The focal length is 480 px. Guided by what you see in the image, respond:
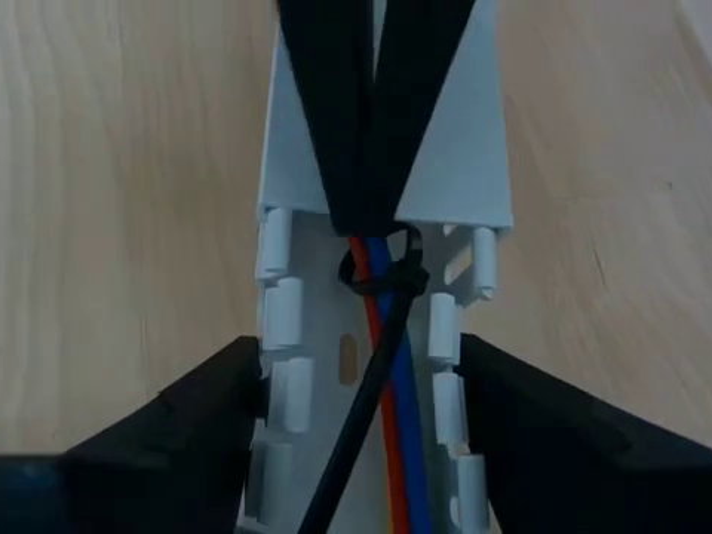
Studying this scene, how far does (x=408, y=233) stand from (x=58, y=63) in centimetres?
12.8

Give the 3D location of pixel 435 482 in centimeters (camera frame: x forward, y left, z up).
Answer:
(9.8, -1.6, -4.4)

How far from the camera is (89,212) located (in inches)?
5.18

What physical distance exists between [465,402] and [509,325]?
0.053 m

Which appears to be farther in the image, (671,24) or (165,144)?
(671,24)

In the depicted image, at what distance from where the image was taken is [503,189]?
0.339ft

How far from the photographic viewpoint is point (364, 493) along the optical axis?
0.120 metres

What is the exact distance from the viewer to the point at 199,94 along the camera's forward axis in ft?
0.494

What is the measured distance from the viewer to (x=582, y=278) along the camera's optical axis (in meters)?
0.152

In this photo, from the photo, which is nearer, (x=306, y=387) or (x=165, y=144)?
(x=306, y=387)

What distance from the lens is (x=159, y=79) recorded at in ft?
0.492

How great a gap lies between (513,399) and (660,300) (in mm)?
101

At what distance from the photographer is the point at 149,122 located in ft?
0.473

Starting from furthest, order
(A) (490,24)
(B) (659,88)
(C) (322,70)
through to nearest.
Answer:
(B) (659,88), (A) (490,24), (C) (322,70)

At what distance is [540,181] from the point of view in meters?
0.161

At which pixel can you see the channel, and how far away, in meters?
(285,193), 0.095 meters

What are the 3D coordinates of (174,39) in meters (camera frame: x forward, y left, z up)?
(0.156, 0.061, 0.076)

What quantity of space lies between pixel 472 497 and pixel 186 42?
156 mm
